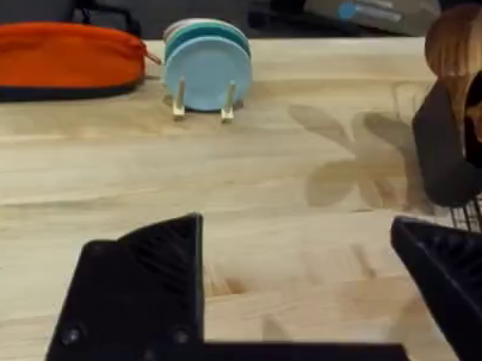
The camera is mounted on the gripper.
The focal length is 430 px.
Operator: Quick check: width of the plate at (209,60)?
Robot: Looks like 110 mm.
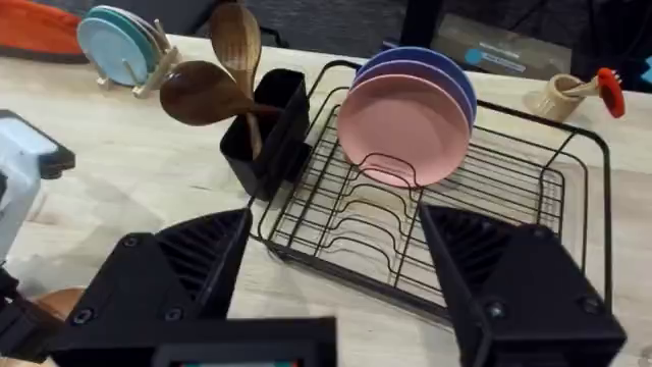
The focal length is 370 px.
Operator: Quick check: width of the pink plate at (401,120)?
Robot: Looks like 174 mm.
